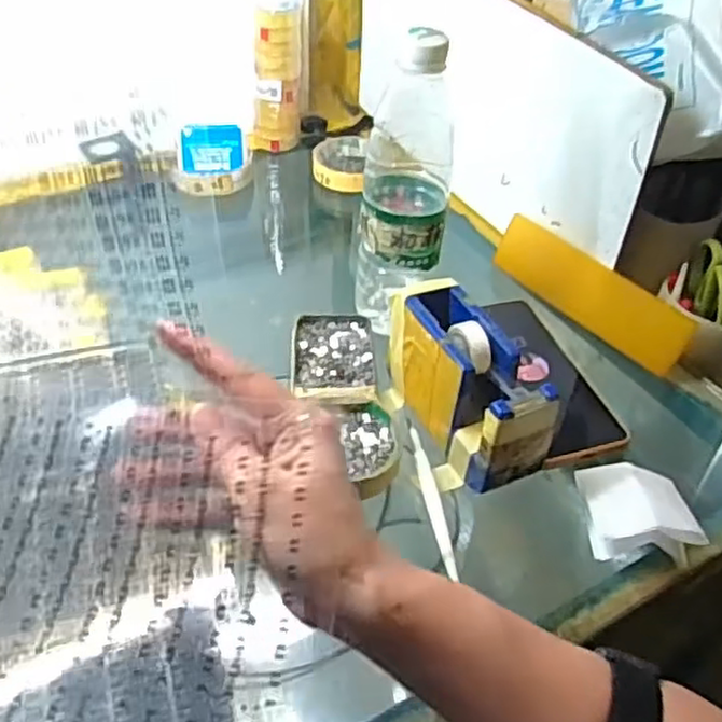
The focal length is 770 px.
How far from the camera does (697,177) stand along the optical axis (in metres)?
0.658

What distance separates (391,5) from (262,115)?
17.4 centimetres

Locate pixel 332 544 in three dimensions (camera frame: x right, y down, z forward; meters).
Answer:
(-0.011, 0.074, 0.308)

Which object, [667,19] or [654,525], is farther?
[667,19]

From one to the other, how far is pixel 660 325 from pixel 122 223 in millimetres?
431

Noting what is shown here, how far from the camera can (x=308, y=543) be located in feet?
0.999

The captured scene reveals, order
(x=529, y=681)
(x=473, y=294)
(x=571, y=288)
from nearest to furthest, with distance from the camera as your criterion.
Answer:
1. (x=529, y=681)
2. (x=571, y=288)
3. (x=473, y=294)

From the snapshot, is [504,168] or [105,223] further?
[504,168]

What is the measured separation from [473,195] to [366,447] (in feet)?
1.140

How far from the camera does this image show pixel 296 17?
774 mm

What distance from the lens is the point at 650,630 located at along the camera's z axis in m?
0.726

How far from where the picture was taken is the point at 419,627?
30.8cm

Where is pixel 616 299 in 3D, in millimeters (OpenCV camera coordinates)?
(208, -50, 625)

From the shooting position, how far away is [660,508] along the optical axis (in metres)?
0.470

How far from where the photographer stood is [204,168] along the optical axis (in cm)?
77.4

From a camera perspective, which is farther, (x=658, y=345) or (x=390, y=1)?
(x=390, y=1)

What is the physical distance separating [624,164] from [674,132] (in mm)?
46

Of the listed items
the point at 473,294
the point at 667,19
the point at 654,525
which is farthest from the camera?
the point at 473,294

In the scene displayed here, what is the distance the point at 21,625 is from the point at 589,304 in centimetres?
47.9

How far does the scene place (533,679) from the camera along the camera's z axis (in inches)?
12.13

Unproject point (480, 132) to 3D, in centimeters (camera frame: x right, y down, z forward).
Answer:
(11.1, -21.4, 71.8)

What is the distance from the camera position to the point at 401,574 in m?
0.316

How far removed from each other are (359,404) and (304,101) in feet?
1.675
